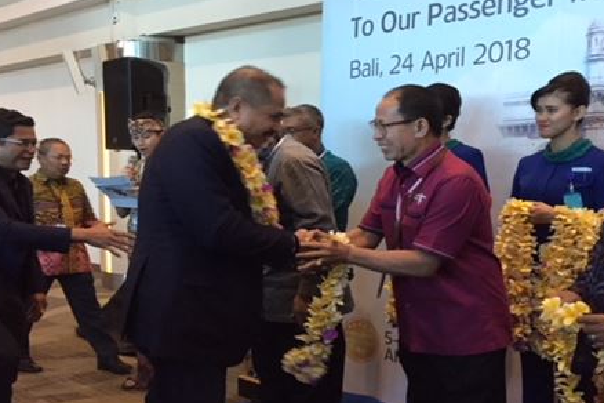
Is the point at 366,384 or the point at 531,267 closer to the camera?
the point at 531,267

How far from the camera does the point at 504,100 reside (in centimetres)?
325

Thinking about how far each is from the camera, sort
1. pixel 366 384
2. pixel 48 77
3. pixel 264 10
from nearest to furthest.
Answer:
pixel 366 384 < pixel 264 10 < pixel 48 77

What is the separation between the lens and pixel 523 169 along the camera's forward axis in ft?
9.76

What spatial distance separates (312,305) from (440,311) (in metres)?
0.49

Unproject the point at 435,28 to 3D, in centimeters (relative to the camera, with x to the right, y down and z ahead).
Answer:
(65, -85, 344)

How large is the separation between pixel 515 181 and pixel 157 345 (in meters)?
1.74

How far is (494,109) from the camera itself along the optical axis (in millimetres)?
3286

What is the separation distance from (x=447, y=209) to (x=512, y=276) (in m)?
0.77

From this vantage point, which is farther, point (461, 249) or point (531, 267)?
point (531, 267)

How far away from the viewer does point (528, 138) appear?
126 inches

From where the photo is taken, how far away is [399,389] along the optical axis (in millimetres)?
3758

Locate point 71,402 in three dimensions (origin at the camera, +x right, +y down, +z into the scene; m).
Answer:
(-1.35, 1.17, 4.09)

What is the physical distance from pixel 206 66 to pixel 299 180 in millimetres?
4082

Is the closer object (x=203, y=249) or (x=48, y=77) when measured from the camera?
(x=203, y=249)

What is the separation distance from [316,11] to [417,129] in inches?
133

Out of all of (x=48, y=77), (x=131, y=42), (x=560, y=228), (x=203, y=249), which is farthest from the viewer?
(x=48, y=77)

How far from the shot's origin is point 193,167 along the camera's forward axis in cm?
200

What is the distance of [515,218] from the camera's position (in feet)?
8.90

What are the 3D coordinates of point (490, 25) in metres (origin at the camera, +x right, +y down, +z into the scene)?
(0.87, -0.82, 3.25)

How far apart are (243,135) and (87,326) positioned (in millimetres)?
2988

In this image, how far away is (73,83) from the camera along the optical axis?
8.07m

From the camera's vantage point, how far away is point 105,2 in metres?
7.36
